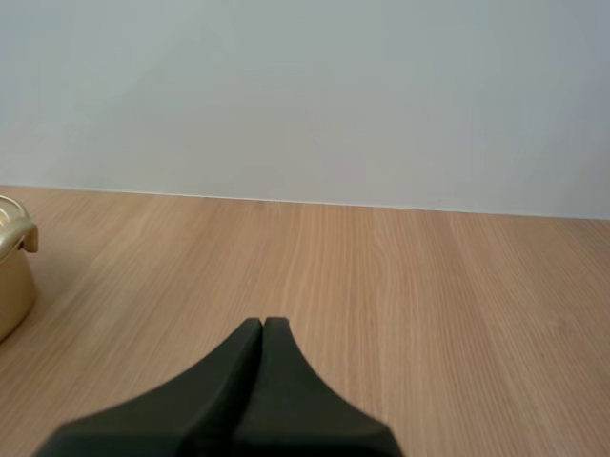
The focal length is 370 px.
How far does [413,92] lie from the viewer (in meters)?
0.357

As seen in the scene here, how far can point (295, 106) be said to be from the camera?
0.378 m

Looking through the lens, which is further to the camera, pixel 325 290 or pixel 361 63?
pixel 361 63

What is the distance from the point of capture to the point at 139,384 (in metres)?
0.244

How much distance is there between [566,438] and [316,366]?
154 millimetres

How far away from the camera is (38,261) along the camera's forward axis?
0.351 m

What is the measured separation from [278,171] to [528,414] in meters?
0.318

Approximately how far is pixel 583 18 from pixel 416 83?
14.0cm

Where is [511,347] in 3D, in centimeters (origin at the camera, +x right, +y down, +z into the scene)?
(14.9, 8.5, 26.8)

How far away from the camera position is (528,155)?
37.8 centimetres

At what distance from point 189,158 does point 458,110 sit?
0.970 feet

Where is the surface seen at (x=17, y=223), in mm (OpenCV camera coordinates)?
(-187, -6, 236)

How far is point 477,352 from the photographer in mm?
265

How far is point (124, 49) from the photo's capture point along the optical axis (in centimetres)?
36.5

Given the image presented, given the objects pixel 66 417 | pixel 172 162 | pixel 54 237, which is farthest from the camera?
pixel 172 162

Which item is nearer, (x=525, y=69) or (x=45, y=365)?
(x=45, y=365)

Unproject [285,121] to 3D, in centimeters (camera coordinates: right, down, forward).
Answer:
(-2.3, -11.7, 38.8)

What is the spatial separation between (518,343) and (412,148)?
0.213 metres

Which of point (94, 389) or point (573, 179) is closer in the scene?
point (94, 389)

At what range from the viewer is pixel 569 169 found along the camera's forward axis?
1.253ft

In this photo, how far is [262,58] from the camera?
0.355m

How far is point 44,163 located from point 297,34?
353 mm

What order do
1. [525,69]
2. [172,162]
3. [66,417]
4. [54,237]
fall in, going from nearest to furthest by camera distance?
[66,417], [525,69], [54,237], [172,162]
